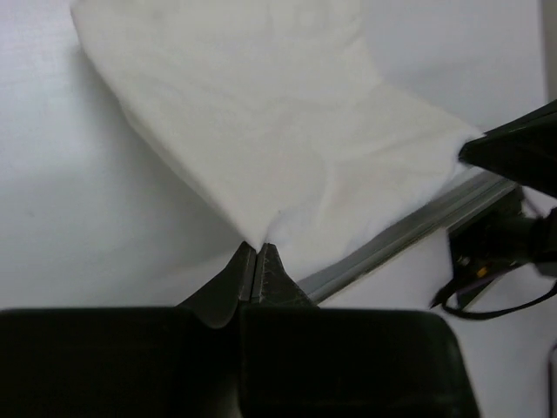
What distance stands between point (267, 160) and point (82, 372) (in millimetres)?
247

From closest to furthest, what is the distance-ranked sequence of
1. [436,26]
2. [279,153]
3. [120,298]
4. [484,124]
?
[120,298] < [279,153] < [436,26] < [484,124]

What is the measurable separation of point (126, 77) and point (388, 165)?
8.29 inches

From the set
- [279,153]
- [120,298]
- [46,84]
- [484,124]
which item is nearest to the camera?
[46,84]

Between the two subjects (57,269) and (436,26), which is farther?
(436,26)

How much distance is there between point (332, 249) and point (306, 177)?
2.53 inches

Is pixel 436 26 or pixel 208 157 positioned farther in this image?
pixel 436 26

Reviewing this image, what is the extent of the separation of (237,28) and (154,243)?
0.177 metres

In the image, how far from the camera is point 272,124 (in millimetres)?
280

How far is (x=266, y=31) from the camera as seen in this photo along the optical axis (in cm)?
27.9

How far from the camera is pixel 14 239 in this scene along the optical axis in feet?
0.679

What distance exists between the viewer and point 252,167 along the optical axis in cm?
26.3

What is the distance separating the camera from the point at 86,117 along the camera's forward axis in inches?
8.77

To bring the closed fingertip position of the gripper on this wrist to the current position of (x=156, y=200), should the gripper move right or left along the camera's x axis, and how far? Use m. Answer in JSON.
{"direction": "left", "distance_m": 0.079}

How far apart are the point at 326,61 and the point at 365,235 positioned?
166 millimetres

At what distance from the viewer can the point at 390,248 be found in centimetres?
39.2

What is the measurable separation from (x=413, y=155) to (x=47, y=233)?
11.00 inches

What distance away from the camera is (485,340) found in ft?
1.685

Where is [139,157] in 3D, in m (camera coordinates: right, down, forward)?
(-0.094, -0.039, 0.242)

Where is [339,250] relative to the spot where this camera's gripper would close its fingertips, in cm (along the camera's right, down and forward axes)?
(5.6, 1.2, 10.5)

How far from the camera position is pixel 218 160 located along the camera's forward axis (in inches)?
9.82

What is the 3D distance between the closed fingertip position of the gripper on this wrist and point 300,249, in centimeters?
9.5

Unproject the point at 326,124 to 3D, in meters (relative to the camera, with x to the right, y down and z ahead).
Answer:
(0.049, -0.079, 0.305)

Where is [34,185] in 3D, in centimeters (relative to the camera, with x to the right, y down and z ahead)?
(-14.8, -1.7, 21.1)

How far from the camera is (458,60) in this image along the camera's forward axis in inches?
17.02

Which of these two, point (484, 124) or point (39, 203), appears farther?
point (484, 124)

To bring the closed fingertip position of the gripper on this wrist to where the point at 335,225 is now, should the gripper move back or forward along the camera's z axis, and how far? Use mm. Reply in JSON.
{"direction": "forward", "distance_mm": 110}
